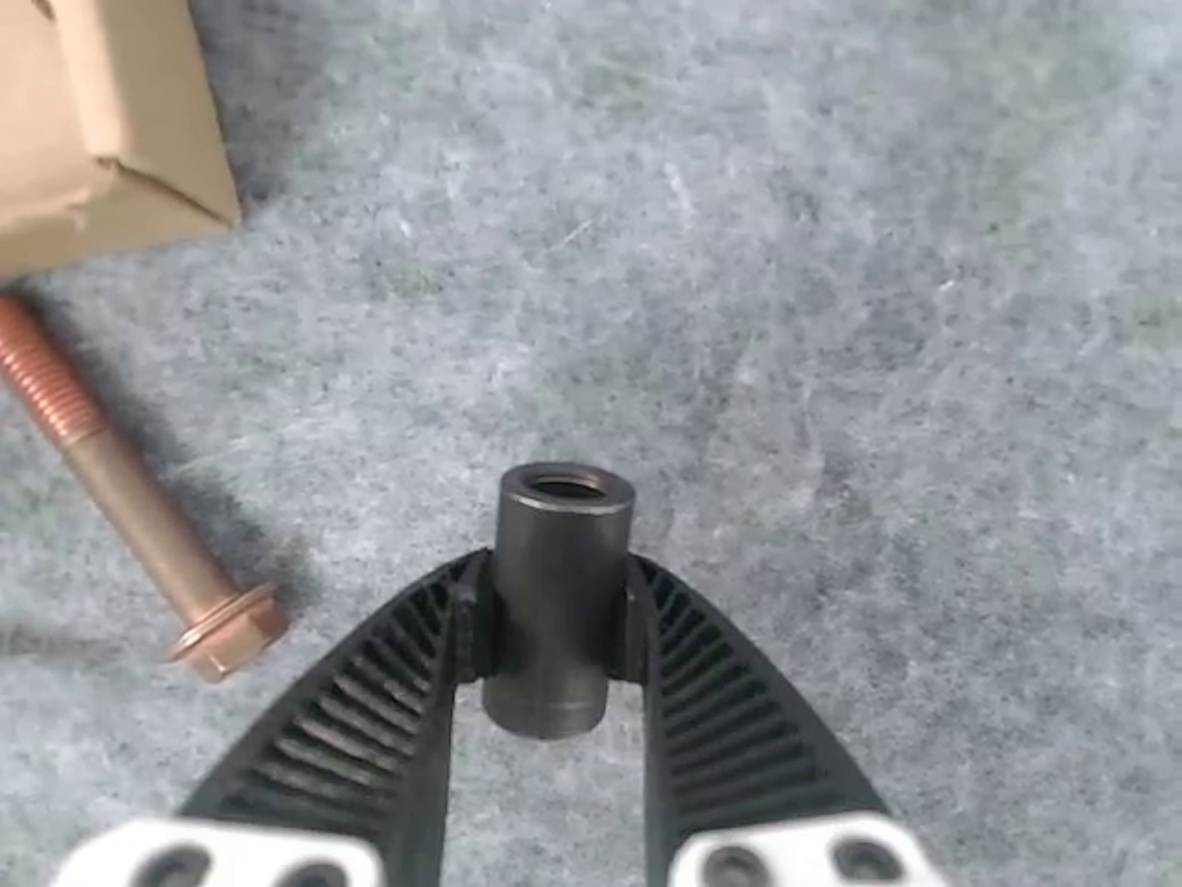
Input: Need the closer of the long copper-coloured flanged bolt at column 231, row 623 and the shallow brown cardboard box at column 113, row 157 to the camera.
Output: The shallow brown cardboard box.
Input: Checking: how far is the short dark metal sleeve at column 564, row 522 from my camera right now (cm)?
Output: 11.5 centimeters.
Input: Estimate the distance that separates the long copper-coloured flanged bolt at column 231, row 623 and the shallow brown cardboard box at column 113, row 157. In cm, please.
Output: 7.4 centimeters.
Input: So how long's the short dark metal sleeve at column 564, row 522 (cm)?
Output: 4.1 centimeters.
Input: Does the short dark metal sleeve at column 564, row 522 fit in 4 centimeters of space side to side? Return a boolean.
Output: True
